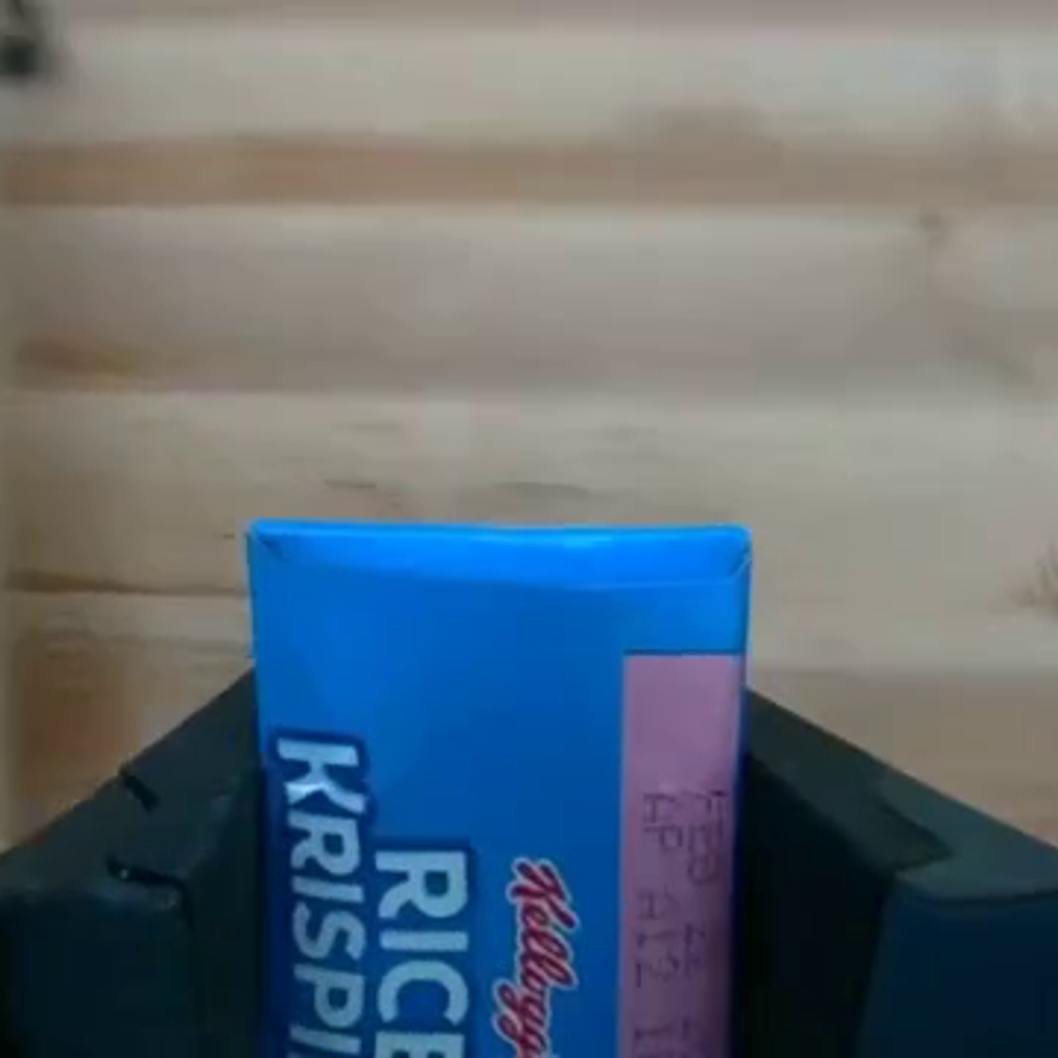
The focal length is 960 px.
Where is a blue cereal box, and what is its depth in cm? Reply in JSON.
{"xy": [504, 662], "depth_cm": 7.4}
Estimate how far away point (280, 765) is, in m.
0.078
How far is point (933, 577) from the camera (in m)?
0.214
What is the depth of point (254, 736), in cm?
8.1
